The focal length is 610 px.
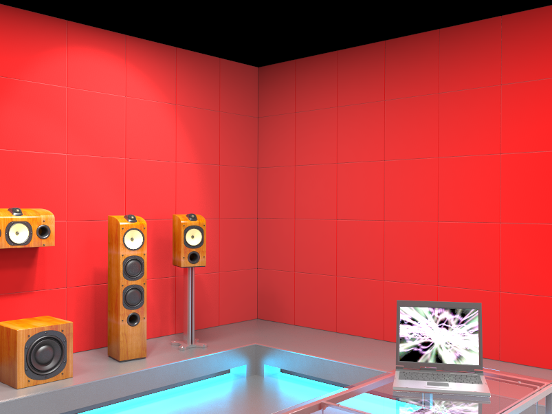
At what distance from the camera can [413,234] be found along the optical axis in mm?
4844

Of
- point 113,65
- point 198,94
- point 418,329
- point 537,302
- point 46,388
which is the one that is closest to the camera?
point 418,329

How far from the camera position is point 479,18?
4478mm

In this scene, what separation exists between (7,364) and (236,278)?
7.92 feet

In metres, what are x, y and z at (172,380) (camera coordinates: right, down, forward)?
(-0.73, 1.23, 4.36)

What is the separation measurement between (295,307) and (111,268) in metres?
1.91

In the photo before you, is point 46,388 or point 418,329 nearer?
point 418,329

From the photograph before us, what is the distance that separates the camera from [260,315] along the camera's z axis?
6041 mm

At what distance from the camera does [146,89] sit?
16.8ft

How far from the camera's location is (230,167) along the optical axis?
582 cm

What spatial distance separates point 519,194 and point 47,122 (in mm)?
3440

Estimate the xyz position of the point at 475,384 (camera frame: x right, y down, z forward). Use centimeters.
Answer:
(73, 65, 220)

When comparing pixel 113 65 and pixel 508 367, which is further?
pixel 113 65

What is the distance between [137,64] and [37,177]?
1272mm

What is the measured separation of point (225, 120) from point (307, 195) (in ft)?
3.47

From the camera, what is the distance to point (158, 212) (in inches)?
206

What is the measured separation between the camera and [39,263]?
4.48m

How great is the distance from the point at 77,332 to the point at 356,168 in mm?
2609

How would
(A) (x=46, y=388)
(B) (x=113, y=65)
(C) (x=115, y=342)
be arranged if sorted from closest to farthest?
(A) (x=46, y=388) < (C) (x=115, y=342) < (B) (x=113, y=65)

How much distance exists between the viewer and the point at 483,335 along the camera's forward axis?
4.43m

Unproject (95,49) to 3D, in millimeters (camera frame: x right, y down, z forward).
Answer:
(-1399, -1217, 4799)

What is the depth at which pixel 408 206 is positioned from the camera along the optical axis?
488cm
